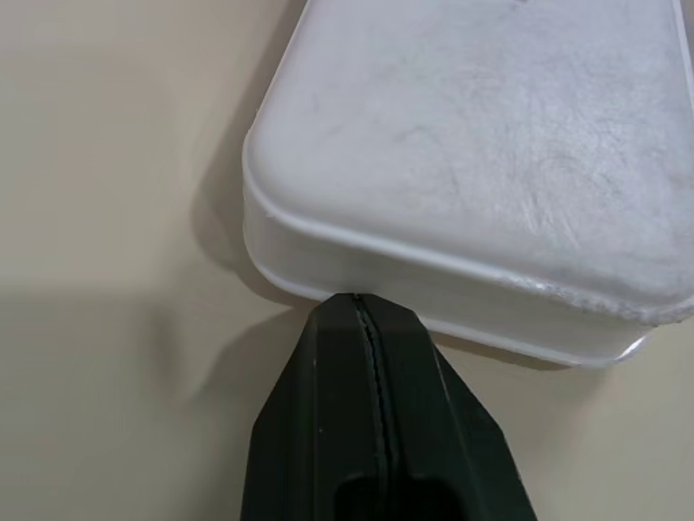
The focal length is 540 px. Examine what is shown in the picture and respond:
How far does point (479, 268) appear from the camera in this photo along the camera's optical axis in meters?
0.08

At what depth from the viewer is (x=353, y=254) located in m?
0.09

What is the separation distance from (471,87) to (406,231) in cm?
3.3

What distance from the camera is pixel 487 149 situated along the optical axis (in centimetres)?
9.1

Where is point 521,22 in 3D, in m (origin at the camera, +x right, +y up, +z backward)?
(0.034, 0.047, -0.108)

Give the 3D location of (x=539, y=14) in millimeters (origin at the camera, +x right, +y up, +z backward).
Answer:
(38, 49, -110)

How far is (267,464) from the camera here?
59mm

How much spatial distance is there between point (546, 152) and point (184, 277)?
69mm

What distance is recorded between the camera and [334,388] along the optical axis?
0.07 meters

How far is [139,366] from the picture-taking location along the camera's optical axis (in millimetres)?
93

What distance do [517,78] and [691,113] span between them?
0.113ft

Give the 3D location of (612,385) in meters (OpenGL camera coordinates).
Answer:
(0.053, -0.025, -0.109)

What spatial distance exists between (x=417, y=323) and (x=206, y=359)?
42 mm

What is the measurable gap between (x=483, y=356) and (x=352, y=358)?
0.05 meters

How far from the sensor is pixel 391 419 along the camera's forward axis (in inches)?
2.45

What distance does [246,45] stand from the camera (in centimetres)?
13.1

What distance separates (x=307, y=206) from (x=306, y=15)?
1.82 inches

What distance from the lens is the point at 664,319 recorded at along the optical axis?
0.09 metres
